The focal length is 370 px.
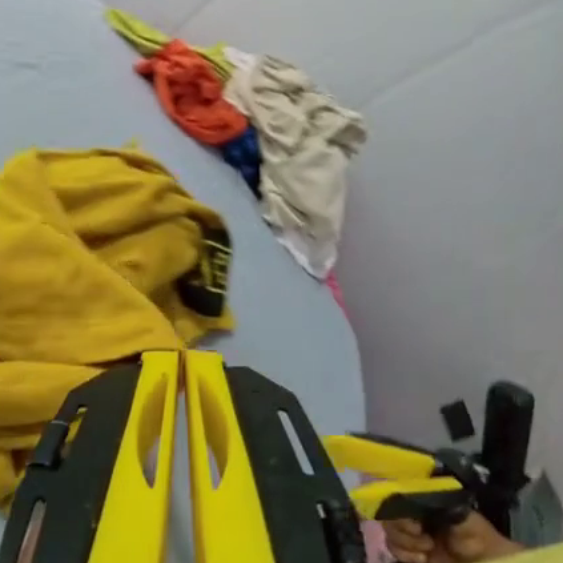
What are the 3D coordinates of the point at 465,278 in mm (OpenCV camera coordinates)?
(580, -28, 1149)

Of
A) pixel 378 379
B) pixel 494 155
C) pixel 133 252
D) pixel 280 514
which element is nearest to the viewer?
pixel 280 514

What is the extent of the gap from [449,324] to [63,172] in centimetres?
120.4

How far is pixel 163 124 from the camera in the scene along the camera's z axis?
63.5 cm

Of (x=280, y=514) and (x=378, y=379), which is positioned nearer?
(x=280, y=514)

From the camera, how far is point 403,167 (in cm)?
109.1

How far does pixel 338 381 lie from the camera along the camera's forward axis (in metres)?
0.712

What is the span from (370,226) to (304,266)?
42.0cm

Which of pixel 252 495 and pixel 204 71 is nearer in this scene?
pixel 252 495

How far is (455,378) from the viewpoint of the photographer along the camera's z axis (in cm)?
125.9

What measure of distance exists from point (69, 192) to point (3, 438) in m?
0.187

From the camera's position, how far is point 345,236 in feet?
3.959

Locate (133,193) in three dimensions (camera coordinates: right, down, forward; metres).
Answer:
(-0.120, -0.078, 0.299)

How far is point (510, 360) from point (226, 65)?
1.216m

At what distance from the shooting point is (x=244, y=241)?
0.650m

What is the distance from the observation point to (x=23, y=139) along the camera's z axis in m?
0.328

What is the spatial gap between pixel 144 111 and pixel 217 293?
0.412m

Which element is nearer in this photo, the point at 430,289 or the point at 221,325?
the point at 221,325

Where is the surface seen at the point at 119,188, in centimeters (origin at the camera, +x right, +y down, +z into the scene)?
(-12.9, -8.1, 28.9)

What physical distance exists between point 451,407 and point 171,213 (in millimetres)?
1316

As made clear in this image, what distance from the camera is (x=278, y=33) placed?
1026mm

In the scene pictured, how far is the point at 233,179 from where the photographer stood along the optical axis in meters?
0.771

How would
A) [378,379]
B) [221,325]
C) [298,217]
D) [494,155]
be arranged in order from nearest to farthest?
[221,325]
[298,217]
[494,155]
[378,379]
